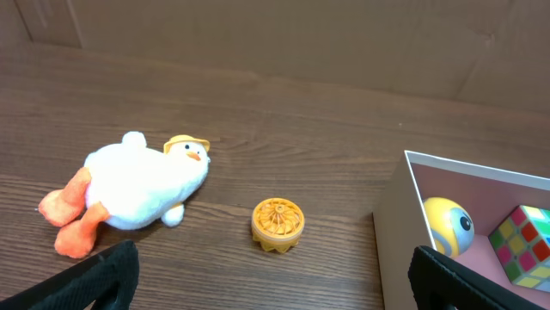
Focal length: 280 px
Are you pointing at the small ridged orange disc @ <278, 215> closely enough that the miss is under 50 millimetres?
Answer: no
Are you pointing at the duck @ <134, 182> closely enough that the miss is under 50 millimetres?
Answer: no
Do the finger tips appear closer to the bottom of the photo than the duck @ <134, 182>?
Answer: Yes.
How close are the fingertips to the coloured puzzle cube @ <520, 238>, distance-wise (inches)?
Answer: Something like 12 inches.
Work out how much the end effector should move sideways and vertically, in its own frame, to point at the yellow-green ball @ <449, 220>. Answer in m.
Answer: Aligning the claw with the yellow-green ball @ <449, 220> in the gripper's frame takes 0.16 metres right and 0.09 metres down.
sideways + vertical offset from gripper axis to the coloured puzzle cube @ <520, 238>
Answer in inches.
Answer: The gripper should go 9 inches right and 5 inches down.
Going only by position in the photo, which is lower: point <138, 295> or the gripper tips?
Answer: Point <138, 295> is lower in the photo.
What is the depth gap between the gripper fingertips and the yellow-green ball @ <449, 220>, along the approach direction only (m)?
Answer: About 0.13 metres along the axis.
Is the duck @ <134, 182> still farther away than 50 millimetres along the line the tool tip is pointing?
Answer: yes
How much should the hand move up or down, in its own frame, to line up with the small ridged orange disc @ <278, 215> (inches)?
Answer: It's 4 inches down in the gripper's frame.
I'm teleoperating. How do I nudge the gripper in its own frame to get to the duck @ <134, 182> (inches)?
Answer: Using the gripper's own axes, the move from the fingertips to the duck @ <134, 182> is 5 inches left, 2 inches down and 5 inches forward.
